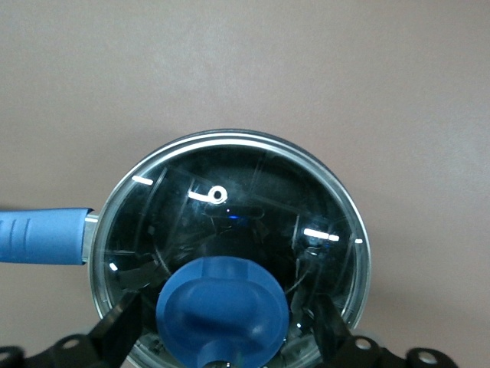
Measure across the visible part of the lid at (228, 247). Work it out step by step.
True size ≈ 17.0 cm
Endpoints: (93, 247), (368, 249)
Size in the image = √((368 − 93)² + (249 − 247)²) = 275 px
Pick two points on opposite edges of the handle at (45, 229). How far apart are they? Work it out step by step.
True size ≈ 3.4 cm
Endpoints: (45, 209), (45, 263)
Size in the image = 263 − 209 = 54 px
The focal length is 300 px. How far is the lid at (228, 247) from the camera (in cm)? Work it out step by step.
Depth = focal length × true size / size in the image = 300 × 17.0 / 275 = 18.5 cm
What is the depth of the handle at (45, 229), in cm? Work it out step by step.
Depth = focal length × true size / size in the image = 300 × 3.4 / 54 = 18.9 cm
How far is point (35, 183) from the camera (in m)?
0.262
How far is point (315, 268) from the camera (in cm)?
17.6
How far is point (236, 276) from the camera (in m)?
0.132
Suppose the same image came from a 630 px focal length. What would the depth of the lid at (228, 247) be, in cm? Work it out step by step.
Depth = focal length × true size / size in the image = 630 × 17.0 / 275 = 38.9 cm
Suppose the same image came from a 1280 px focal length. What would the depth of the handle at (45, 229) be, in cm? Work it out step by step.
Depth = focal length × true size / size in the image = 1280 × 3.4 / 54 = 80.6 cm
